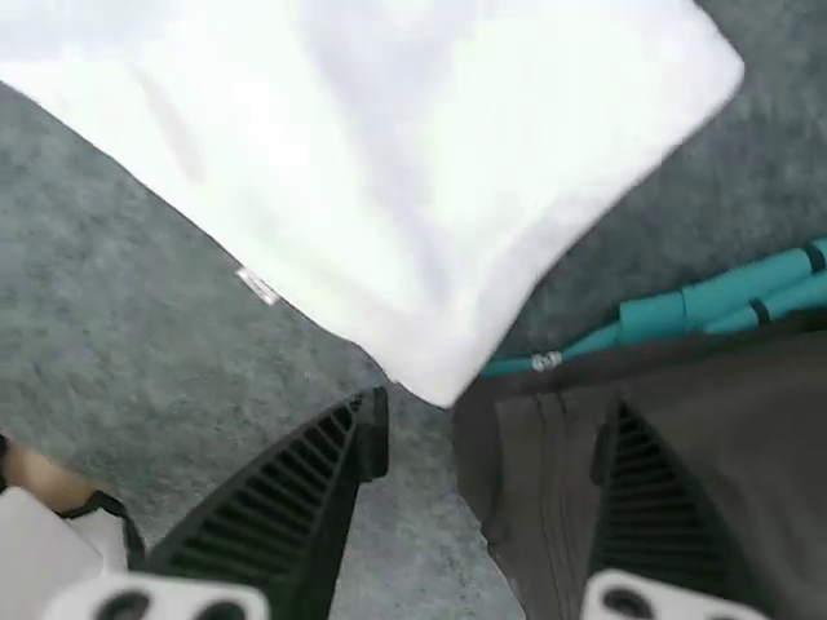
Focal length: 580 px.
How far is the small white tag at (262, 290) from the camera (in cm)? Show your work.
Physical size ≈ 1.6 cm
Edge pixels: (240, 268), (275, 303)
Size in pixels = √((275 - 240)² + (303 - 268)²) = 49 px
Distance = focal length × physical size / size in pixels = 580 × 1.6 / 49 = 18.9 cm
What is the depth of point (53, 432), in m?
0.218
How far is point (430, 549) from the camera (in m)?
0.250
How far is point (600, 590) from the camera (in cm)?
7.3
